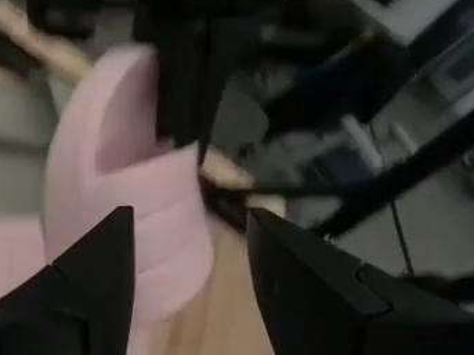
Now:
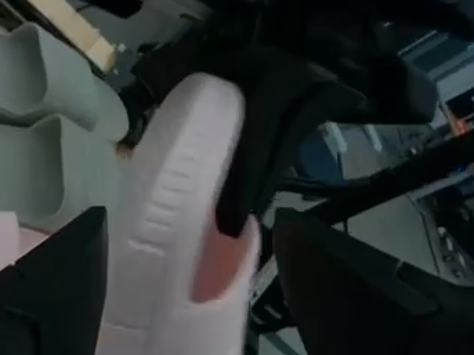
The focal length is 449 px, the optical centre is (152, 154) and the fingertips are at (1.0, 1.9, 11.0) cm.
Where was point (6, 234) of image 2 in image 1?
[31, 237]
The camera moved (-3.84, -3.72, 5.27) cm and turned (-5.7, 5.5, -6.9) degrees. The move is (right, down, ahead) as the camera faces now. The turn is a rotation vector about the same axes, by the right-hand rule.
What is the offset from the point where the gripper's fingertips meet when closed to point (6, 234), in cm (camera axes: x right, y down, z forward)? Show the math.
In image 1: (31, 237)
Lens distortion: small
Corrected for the turn = (31, 237) rotated by (5.7, -5.5, 6.9) degrees = (-21, 175)
Parallax in y = 175 - 234 = -59 px
Pixels from centre = 175 - 154 = 21 px
Depth = (focal length * move down - pixels from centre * move ahead) / parallax = (449 * (-3.72) - 21 * 5.27) / (-59) = (-1670.28 - 110.67) / (-59) = -1780.95 / (-59) = 30.2 cm
Right of the camera = (x - centre x) * depth / focal length = (6 - 152) * 30.2 / 449 = -9.8 cm
Down from the camera = (y - centre y) * depth / focal length = (234 - 154) * 30.2 / 449 = 5.4 cm
From the fingertips = (right, down, depth) - fingertips = (-9.8, 5.4, 30.2) - (1.0, 1.9, 11.0) = (-10.8, 3.5, 19.2) cm
Would closing now pinch that exact spot? no
